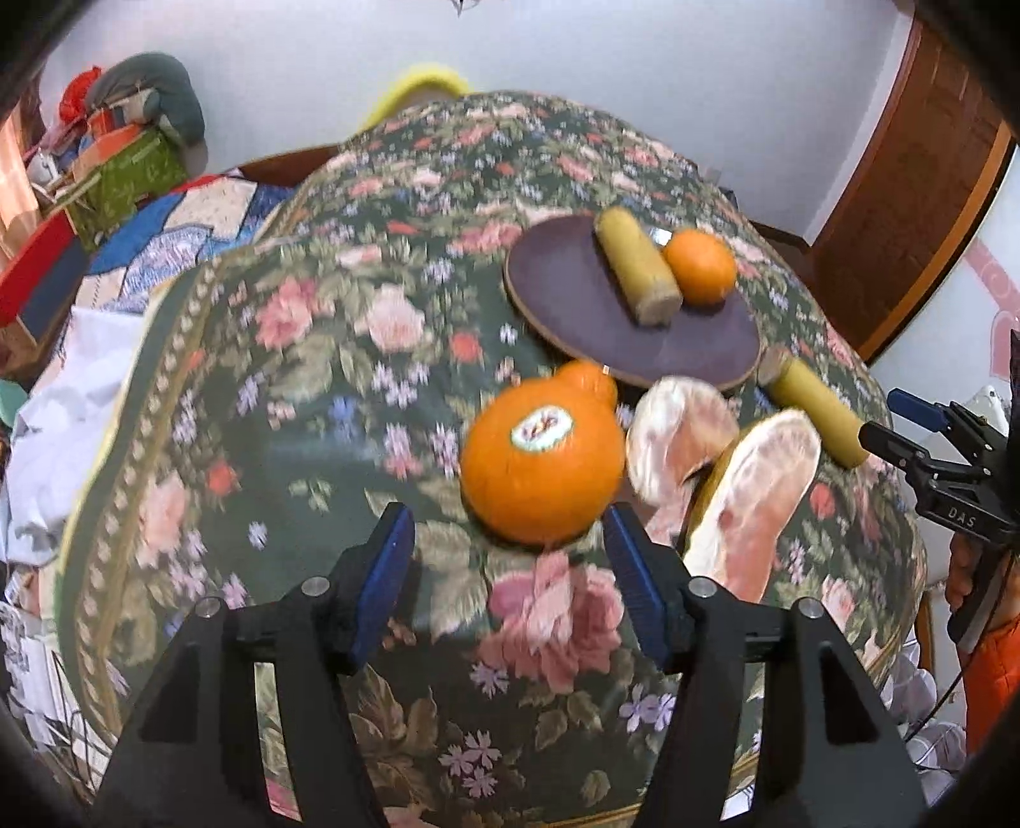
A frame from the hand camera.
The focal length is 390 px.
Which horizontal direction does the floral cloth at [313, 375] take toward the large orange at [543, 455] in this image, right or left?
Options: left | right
right
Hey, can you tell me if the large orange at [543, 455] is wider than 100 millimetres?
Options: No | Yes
No
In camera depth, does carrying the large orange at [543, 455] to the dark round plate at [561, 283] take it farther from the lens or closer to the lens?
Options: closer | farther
farther
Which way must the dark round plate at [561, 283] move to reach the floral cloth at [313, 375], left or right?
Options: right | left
left
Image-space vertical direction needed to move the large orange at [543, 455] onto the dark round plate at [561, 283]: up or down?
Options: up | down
up
